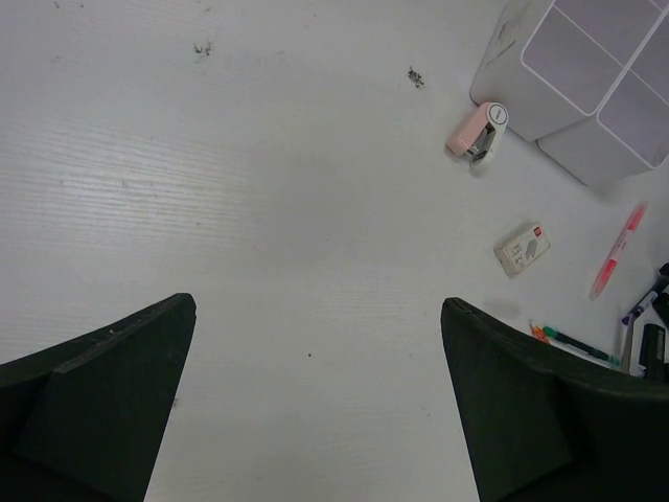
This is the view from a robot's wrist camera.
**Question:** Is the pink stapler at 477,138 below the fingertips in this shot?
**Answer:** No.

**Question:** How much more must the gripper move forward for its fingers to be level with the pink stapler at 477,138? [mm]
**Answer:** Something like 251 mm.

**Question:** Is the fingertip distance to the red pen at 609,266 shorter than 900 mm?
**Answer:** Yes

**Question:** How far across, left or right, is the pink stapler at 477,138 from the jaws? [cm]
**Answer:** About 14.3 cm right, I think.

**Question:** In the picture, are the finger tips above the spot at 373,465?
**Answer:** Yes.

